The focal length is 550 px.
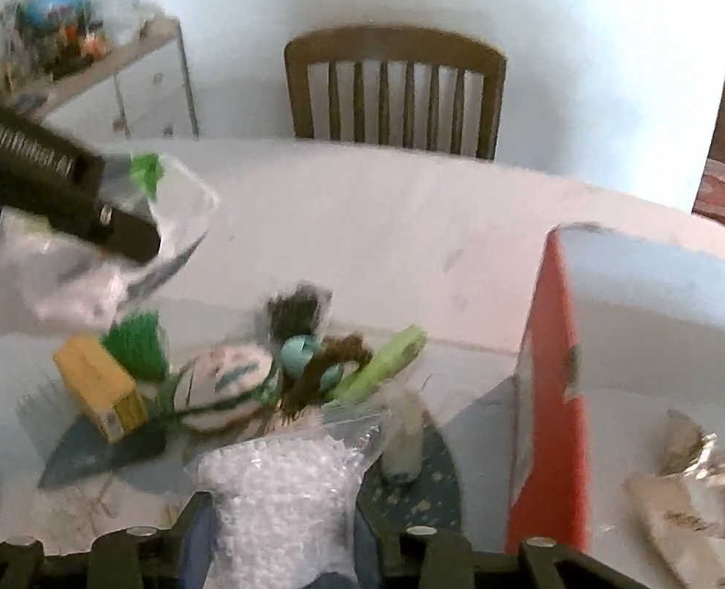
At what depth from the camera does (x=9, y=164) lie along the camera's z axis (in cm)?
11.9

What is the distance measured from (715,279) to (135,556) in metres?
0.324

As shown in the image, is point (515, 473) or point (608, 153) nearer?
point (515, 473)

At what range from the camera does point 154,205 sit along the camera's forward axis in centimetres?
22.9

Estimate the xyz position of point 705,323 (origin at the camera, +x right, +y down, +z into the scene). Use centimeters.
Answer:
(21.5, 0.9, 29.5)

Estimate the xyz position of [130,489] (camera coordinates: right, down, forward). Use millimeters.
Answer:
(-129, 108, 275)

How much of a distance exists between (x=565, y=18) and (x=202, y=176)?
917 millimetres

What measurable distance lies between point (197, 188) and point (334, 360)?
0.400ft

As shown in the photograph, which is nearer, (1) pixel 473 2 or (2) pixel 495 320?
(2) pixel 495 320

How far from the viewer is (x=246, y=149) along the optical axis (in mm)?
622

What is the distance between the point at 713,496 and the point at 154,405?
1.096ft

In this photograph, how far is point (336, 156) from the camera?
597 mm

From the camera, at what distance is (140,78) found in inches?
41.44

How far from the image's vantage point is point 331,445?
0.137 meters

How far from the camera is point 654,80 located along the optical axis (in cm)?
107.0

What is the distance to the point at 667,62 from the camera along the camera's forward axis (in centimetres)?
103.5

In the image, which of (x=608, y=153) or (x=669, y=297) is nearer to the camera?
(x=669, y=297)
